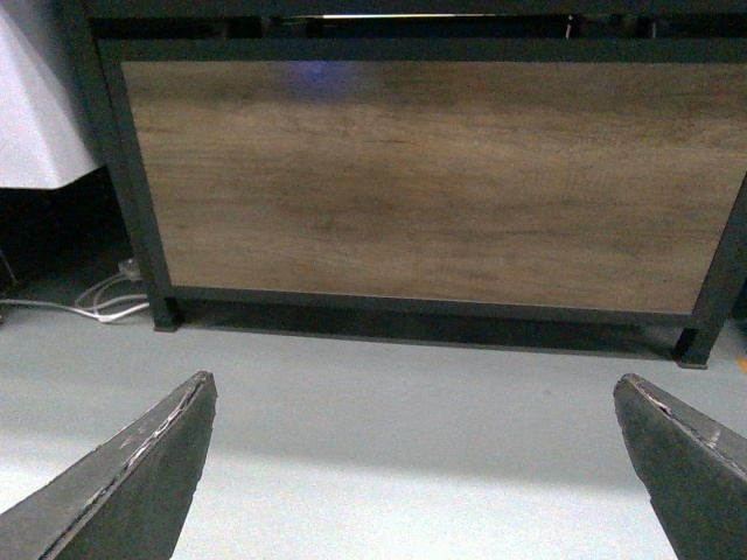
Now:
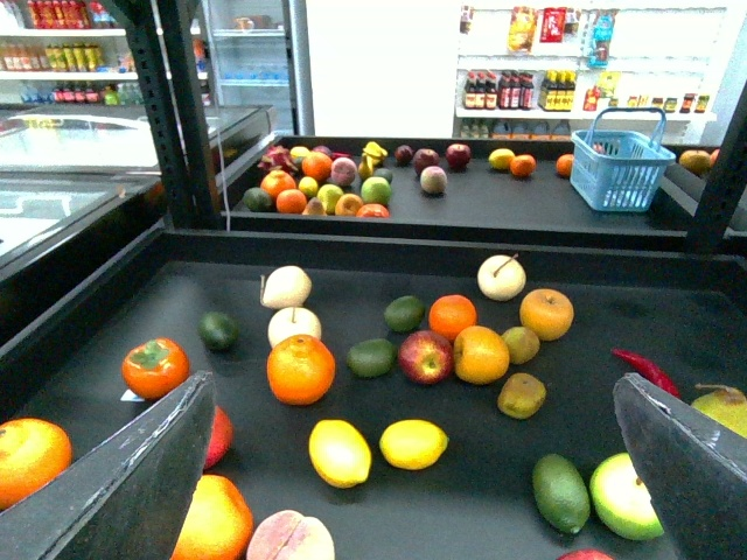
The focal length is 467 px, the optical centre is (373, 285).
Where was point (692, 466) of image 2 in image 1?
on the gripper
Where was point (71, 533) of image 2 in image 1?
on the gripper
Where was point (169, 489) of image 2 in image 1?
on the gripper
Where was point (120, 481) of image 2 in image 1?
on the gripper
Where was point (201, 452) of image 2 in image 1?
on the gripper
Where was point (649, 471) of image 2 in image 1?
on the gripper
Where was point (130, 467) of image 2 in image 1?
on the gripper
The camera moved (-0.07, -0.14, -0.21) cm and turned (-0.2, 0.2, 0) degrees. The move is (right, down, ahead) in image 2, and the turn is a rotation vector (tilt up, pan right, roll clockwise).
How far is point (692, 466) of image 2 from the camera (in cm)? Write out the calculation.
In image 1: it moves with the camera, so can't triangulate
Depth by eye ≈ 7.9 cm
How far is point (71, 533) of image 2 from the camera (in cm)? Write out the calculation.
In image 1: it moves with the camera, so can't triangulate
Depth by eye ≈ 6.0 cm
